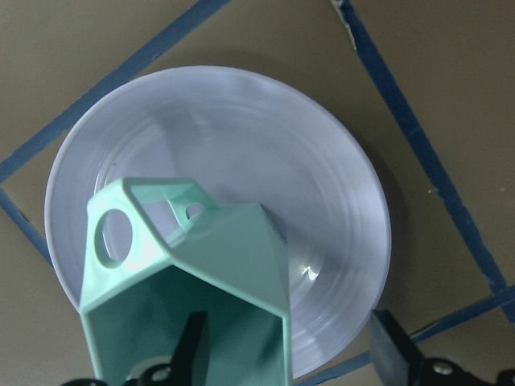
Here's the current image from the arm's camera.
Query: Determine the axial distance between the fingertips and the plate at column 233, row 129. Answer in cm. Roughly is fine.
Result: About 6 cm
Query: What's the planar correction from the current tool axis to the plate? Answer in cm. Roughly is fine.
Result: Left by 3 cm, up by 9 cm
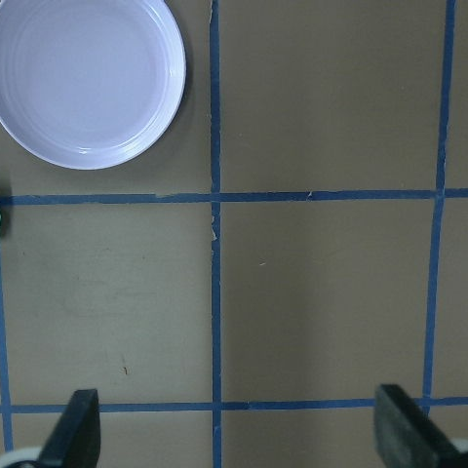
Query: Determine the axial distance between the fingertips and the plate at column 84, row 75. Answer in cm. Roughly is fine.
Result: About 33 cm
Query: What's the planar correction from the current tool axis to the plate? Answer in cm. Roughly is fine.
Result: Left by 13 cm, up by 19 cm
